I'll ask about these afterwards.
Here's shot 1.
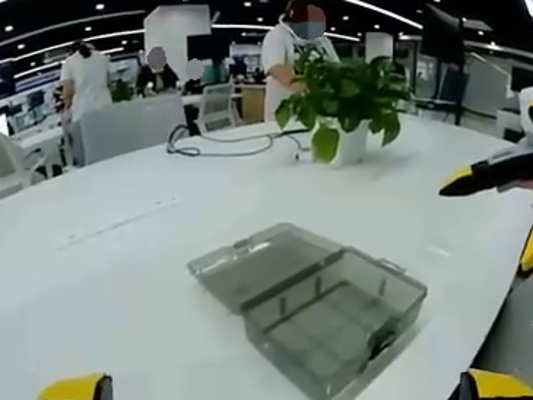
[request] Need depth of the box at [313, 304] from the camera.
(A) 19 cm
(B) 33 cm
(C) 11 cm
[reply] (B)
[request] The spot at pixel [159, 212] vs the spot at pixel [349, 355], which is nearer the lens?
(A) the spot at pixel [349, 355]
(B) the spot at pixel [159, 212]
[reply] (A)
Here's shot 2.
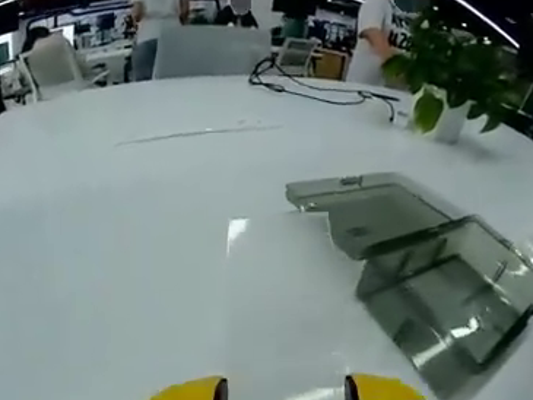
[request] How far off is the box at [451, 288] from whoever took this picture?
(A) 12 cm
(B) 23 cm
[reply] (B)
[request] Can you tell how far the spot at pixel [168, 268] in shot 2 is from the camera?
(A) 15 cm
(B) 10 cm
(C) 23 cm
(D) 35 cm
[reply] (C)
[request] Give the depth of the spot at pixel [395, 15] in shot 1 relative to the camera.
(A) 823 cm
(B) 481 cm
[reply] (B)
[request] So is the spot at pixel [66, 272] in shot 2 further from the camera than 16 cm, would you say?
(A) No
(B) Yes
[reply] (B)
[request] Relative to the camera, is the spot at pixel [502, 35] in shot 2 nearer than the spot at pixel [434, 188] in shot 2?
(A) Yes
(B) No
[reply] (B)
